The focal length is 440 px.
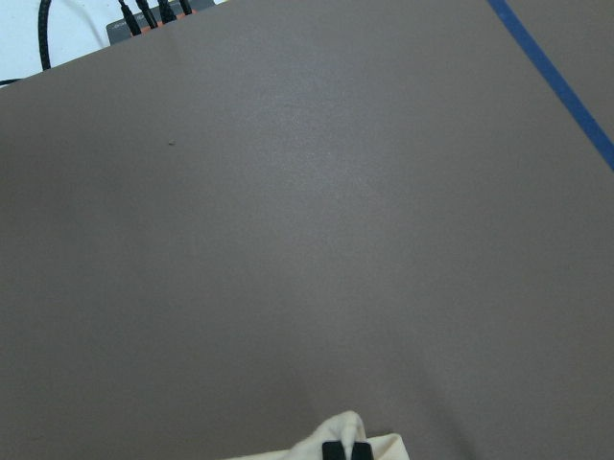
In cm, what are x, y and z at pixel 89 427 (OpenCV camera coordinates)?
(-10.0, 9.1, 20.2)

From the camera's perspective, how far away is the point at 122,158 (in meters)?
0.246

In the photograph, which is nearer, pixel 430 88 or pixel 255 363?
pixel 255 363

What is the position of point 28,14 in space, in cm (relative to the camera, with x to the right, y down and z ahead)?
(-26.2, -20.0, 41.2)

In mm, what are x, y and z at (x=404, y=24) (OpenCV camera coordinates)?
(59, -126, 272)

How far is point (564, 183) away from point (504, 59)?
0.083 metres

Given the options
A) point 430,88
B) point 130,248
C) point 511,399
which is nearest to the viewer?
point 511,399

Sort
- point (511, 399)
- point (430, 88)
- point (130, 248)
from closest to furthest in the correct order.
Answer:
point (511, 399) → point (130, 248) → point (430, 88)

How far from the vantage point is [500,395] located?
0.203 meters

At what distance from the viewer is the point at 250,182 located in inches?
9.46

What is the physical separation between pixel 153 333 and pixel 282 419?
0.243 feet

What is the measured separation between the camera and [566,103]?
252 mm

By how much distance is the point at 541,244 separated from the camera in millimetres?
226

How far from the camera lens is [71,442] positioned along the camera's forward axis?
20.0cm

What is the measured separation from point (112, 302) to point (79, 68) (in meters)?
0.146

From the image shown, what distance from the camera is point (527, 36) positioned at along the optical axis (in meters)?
0.267

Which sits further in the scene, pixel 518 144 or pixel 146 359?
pixel 518 144

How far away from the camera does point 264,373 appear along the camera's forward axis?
208mm

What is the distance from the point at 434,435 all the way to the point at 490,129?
6.40 inches

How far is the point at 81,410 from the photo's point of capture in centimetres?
20.5

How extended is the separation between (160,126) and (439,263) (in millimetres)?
171

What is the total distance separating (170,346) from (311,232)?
0.292ft

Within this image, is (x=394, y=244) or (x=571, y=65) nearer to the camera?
(x=394, y=244)
